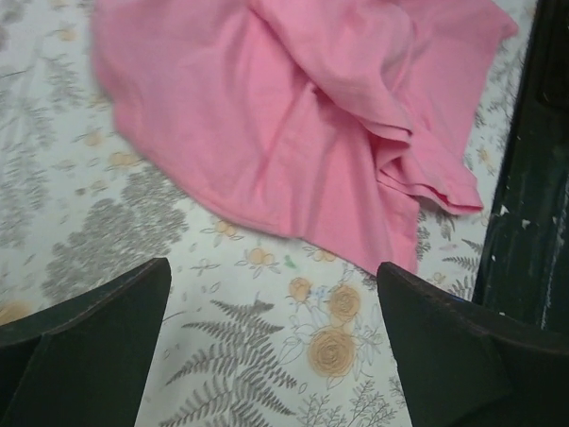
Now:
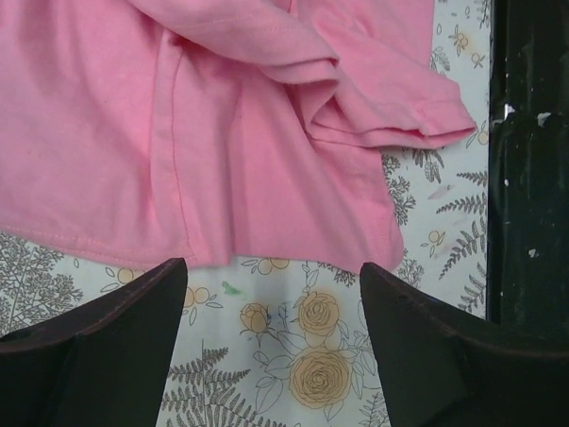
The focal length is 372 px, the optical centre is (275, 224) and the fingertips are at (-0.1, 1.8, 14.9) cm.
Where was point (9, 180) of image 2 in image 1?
[177, 135]
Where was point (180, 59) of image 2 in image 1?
[314, 101]
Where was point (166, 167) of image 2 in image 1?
[281, 162]
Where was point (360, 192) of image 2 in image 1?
[397, 226]
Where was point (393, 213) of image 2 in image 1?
[414, 249]
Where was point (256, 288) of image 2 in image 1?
[307, 268]
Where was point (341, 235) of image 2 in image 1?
[375, 251]
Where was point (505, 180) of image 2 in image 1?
[493, 256]
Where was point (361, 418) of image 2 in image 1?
[352, 397]
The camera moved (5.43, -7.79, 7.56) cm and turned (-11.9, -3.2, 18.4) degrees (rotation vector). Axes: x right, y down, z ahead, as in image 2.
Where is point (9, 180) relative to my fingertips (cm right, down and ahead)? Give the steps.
Same point in image 1: (177, 135)
Lens distortion: small
Corrected for the turn = (177, 135) rotated by (11.9, 3.2, -18.4) degrees = (156, 87)
Disparity in x = 156 - 9 = 147 px
Pixels from centre = 156 - 275 = -119 px
Depth = (focal length × move right - pixels from centre × move ahead) / disparity = (372 × 5.43 - (-119) × 7.56) / 147 = (2019.96 - (-899.64)) / 147 = 2919.6 / 147 = 19.9 cm
Right of the camera ≈ -14.5 cm
Down from the camera ≈ -2.4 cm
Offset = (right, down, depth) - fingertips = (-14.5, -2.4, 19.9) - (-0.1, 1.8, 14.9) = (-14.4, -4.2, 5.0) cm
Between the fingers? no
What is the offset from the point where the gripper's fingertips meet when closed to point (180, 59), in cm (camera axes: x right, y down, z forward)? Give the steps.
Same point in image 1: (314, 101)
Lens distortion: small
Corrected for the turn = (314, 101) rotated by (11.9, 3.2, -18.4) degrees = (281, -3)
Disparity in x = 281 - 180 = 101 px
Pixels from centre = 281 - 275 = 6 px
Depth = (focal length × move right - pixels from centre × move ahead) / disparity = (372 × 5.43 - 6 × 7.56) / 101 = (2019.96 - 45.36) / 101 = 1974.6 / 101 = 19.6 cm
Right of the camera ≈ -5.0 cm
Down from the camera ≈ -8.8 cm
Offset = (right, down, depth) - fingertips = (-5.0, -8.8, 19.6) - (-0.1, 1.8, 14.9) = (-4.9, -10.6, 4.7) cm
Between the fingers? no
